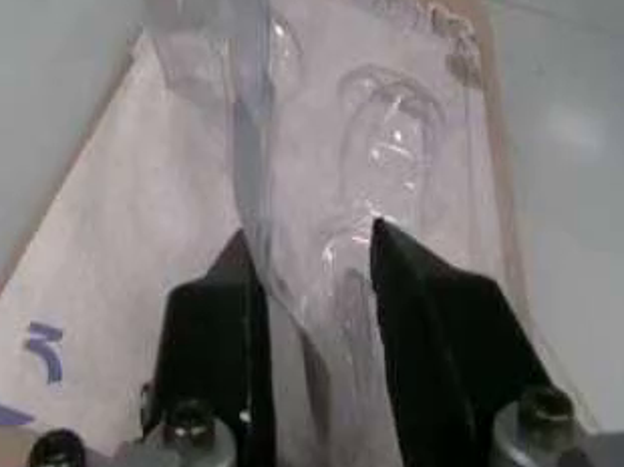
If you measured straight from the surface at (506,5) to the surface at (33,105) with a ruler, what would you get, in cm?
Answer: roughly 17.3 cm
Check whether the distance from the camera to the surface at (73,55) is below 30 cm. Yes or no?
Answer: yes
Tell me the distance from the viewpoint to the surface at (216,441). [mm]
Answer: roughly 89 mm
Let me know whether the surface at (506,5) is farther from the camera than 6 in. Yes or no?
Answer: yes
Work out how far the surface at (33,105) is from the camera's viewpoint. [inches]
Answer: roughly 6.5 in
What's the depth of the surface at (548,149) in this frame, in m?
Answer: roughly 0.195 m
